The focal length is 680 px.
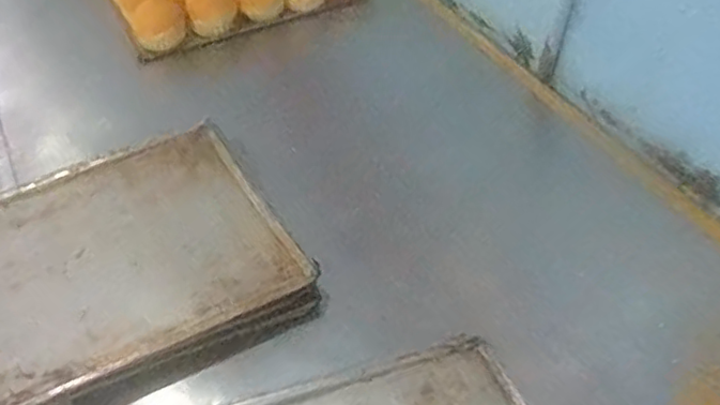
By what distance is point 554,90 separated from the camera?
1095 millimetres

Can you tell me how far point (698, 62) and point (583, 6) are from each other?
0.582 feet

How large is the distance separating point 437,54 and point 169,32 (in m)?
0.457

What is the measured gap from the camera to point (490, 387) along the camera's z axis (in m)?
0.701

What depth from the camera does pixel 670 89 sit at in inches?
37.38

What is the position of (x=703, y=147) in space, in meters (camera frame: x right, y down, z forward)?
(0.421, -0.066, 0.922)

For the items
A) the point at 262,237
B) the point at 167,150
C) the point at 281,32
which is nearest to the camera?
the point at 262,237

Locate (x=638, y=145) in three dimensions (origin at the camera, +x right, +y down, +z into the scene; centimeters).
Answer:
(36.8, -7.4, 99.0)

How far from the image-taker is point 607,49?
3.304ft

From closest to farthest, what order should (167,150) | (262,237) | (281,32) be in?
1. (262,237)
2. (167,150)
3. (281,32)

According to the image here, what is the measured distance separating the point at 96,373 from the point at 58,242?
0.210m

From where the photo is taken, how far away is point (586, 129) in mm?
1047

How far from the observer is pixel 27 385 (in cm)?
64.2

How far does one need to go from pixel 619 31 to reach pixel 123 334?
758mm

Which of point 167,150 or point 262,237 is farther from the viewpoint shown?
point 167,150

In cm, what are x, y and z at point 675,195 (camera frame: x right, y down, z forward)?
(39.6, -0.6, 93.6)

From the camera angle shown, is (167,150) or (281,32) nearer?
(167,150)

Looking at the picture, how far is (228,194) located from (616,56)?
564 millimetres

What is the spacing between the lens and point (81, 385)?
2.134ft

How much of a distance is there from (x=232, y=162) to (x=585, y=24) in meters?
0.532

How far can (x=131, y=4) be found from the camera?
3.930 ft

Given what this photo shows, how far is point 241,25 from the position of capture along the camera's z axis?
1197 millimetres
